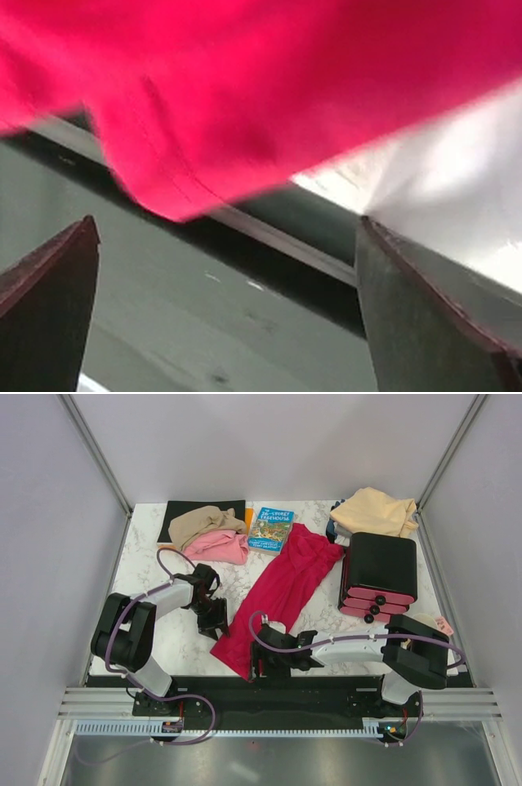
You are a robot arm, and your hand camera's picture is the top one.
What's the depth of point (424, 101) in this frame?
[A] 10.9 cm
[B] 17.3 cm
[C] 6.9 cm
[A]
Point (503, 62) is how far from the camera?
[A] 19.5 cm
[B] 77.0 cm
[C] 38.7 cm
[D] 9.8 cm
[D]
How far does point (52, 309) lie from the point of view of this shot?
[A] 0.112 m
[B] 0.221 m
[A]
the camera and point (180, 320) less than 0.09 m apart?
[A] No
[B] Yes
[A]
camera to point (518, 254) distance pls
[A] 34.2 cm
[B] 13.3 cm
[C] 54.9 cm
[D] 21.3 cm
[B]
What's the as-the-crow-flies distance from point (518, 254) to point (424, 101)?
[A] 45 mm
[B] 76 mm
[A]
